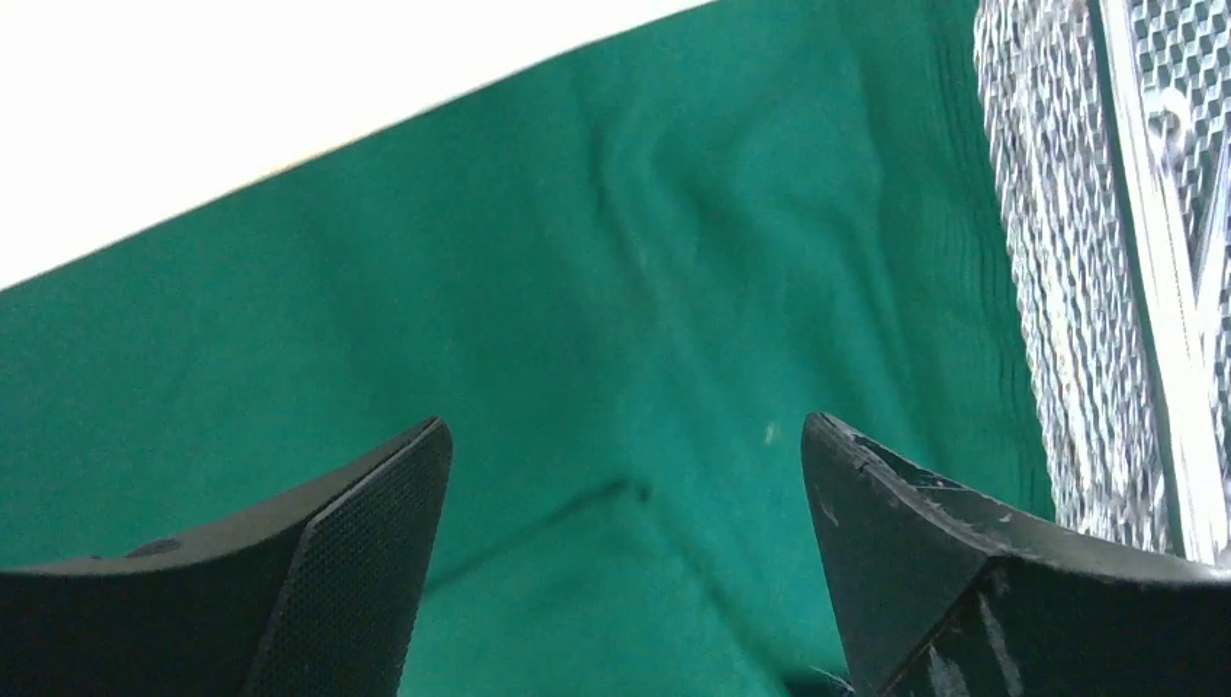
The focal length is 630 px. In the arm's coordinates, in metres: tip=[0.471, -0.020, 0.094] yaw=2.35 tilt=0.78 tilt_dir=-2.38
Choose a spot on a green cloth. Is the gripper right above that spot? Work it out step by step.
Green cloth: pixel (659, 253)
Going straight down, the gripper lands at: (623, 384)
Offset right in the image ≈ 0.012 m
Offset up in the image ≈ 0.046 m
Image right, in the arm's axes = (cos(yaw), sin(yaw)) = (cos(2.35), sin(2.35)) = (-0.703, 0.711)
Image up, in the arm's axes = (-sin(yaw), cos(yaw)) = (-0.711, -0.703)
Move = offset right * image right + offset up * image up = 0.012 * (-0.703, 0.711) + 0.046 * (-0.711, -0.703) = (-0.041, -0.024) m
New position = tip + move = (0.471, -0.020) + (-0.041, -0.024) = (0.430, -0.044) m
Length of the move = sqrt((-0.041)^2 + (-0.024)^2) = 0.048 m
Lined up (within 0.02 m)? 0.048 >= 0.02, so no
